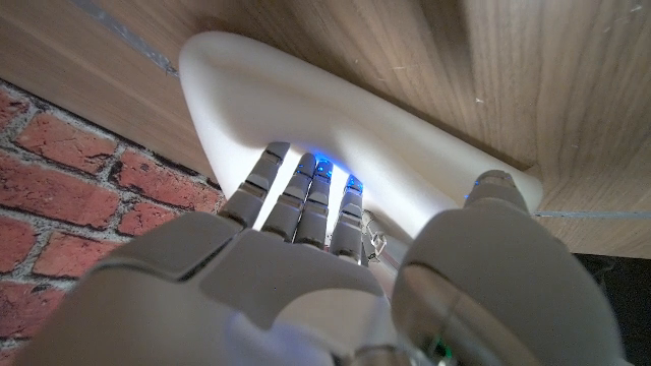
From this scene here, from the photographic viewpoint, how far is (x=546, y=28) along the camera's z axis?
105 millimetres

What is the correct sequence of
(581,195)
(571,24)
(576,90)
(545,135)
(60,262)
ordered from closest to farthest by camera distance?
(571,24)
(576,90)
(545,135)
(581,195)
(60,262)

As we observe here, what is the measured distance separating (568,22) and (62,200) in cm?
55.9

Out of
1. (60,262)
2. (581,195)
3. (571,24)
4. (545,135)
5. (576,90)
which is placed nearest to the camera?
(571,24)

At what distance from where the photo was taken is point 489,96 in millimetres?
142

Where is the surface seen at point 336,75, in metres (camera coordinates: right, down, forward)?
(0.004, -0.070, 0.149)

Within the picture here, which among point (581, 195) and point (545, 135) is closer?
point (545, 135)

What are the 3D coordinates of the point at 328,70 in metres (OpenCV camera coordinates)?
(-0.001, -0.073, 0.148)

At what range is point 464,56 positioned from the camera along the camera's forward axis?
12.4cm

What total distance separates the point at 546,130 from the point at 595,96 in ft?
0.100

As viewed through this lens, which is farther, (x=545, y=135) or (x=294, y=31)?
(x=545, y=135)

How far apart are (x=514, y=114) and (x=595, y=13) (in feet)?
0.194

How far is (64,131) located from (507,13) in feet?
1.661

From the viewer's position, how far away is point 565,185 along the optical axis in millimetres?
202

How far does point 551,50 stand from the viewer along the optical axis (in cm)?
11.1

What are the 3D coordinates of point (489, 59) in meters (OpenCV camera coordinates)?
(0.087, -0.066, 0.123)

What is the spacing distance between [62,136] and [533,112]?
1.777 ft

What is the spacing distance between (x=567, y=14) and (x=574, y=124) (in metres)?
0.079

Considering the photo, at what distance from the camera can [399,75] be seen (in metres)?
0.144

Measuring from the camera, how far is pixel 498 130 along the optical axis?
16.5 cm

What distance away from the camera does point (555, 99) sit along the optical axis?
0.441 feet

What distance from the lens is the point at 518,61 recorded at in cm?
12.1

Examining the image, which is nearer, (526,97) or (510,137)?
(526,97)
